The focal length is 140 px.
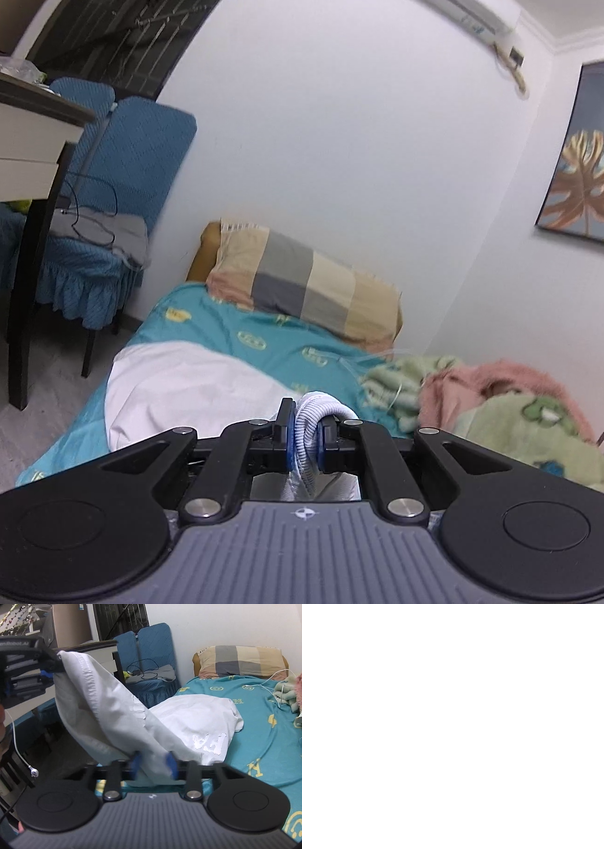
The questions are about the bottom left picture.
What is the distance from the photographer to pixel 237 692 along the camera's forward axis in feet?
1.92

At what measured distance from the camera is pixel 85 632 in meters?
1.59

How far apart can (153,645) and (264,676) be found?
106.3 cm

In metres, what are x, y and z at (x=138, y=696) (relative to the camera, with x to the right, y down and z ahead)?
(-0.125, -0.207, 1.181)

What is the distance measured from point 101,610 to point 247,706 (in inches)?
87.94

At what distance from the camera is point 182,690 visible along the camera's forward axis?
0.77 meters

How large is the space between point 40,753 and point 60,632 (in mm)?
1579

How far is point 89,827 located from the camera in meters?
0.03

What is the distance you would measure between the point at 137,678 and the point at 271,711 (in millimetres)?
1027

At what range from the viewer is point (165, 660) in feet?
4.23

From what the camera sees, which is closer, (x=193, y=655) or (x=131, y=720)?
(x=131, y=720)

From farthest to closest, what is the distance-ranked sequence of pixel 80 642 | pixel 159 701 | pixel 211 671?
pixel 80 642, pixel 159 701, pixel 211 671

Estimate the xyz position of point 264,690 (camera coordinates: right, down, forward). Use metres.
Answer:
(0.588, -0.163, 0.552)

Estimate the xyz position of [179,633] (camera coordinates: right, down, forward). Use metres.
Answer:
(0.245, -0.842, 1.134)

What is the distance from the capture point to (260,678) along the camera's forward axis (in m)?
0.69

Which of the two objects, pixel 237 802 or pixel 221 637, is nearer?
pixel 237 802

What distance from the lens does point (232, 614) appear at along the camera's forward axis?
772mm

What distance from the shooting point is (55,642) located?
4.183 ft

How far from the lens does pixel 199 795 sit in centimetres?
5.4

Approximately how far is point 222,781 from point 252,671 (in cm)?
97.0

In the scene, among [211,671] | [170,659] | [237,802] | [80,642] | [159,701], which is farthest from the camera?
[80,642]

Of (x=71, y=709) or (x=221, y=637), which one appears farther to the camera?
(x=221, y=637)

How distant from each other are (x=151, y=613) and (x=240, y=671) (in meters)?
1.08
